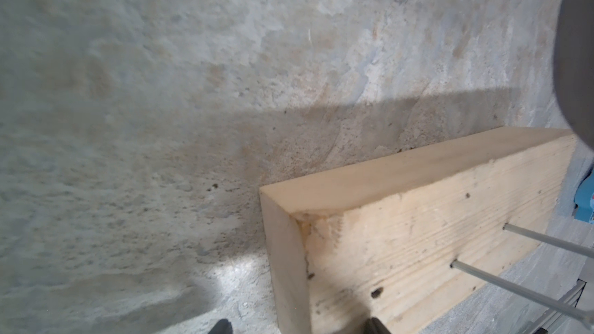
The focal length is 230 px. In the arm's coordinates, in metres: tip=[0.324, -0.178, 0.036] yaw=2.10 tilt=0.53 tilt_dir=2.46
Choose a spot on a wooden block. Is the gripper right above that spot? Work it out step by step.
Wooden block: at (371, 226)
Spot straight below the gripper: (299, 325)
Error right in the image ≈ 0.018 m
Error up in the image ≈ 0.044 m
Image right, in the arm's axes = (cos(yaw), sin(yaw)) = (cos(2.10), sin(2.10)) = (-0.505, 0.863)
Image up, in the arm's axes = (-sin(yaw), cos(yaw)) = (-0.863, -0.505)
Move = error right · image right + error up · image up = 0.018 · (-0.505, 0.863) + 0.044 · (-0.863, -0.505) = (-0.047, -0.007) m
Goal = tip + move = (0.324, -0.178) + (-0.047, -0.007) = (0.277, -0.185) m
Distance to move = √((-0.047)² + (-0.007)²) = 0.048 m
Lined up (within 0.02 m)? 0.048 ≥ 0.02, so no
